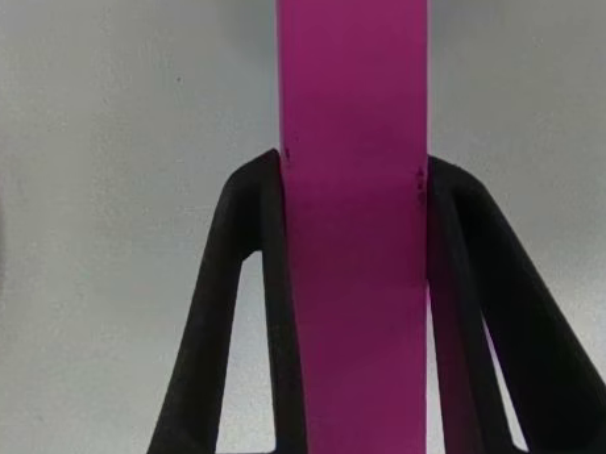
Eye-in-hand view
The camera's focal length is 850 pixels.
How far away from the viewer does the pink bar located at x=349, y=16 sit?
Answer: 111mm
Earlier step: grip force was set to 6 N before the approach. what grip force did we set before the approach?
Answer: The grip force was set to 6 N.
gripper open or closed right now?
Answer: Partly open, with the fingers either side of a bar.
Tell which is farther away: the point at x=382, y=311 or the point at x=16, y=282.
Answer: The point at x=16, y=282
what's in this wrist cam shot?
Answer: A long magenta bar runs vertically between two black gripper fingers, over a plain grey surface.
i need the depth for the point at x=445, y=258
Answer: 105mm
